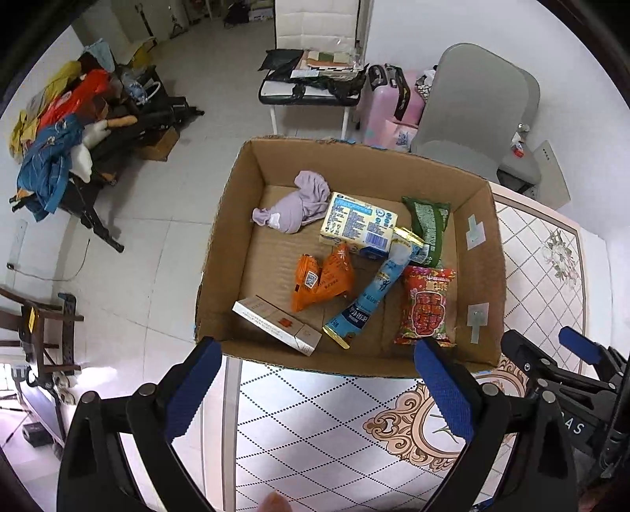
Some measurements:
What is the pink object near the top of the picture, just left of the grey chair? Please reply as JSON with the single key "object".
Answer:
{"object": "suitcase"}
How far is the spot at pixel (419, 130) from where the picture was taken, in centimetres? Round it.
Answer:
70 centimeters
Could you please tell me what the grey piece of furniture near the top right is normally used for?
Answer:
It is a chair, which is normally used for sitting on.
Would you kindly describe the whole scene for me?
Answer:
An open cardboard box sits on a patterned surface in a room with a pale tiled floor, holding several colourful packets, small boxes and a bunched-up piece of cloth. Around it are chairs, a pink suitcase and a pile of clothes, and dark gripper parts with blue pads show at the bottom of the view.
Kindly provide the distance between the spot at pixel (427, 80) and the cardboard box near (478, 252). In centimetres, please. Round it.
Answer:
90 centimeters
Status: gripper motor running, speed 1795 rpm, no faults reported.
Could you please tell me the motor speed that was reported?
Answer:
The reported motor speed is 1795 rpm.
